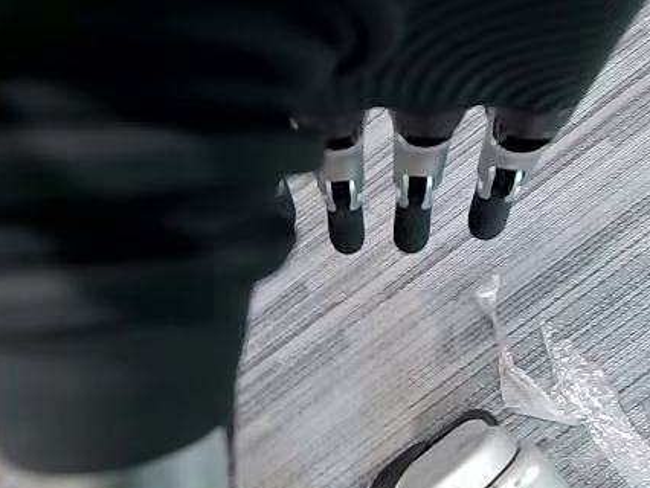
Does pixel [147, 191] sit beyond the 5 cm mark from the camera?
yes
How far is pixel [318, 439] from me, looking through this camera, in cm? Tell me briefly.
The depth of pixel [318, 439] is 64.1 cm.
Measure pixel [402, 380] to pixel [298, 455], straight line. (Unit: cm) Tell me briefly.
Measured in 3D, the distance from pixel [402, 380] to pixel [298, 455] is 18.7 cm.
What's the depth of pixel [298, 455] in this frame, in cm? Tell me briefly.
The estimated depth of pixel [298, 455] from the camera is 63.9 cm.
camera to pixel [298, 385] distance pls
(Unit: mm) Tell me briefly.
The camera is separated from pixel [298, 385] by 672 mm.
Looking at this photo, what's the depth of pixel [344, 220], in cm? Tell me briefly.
Seen from the camera, pixel [344, 220] lies at a depth of 19.9 cm.
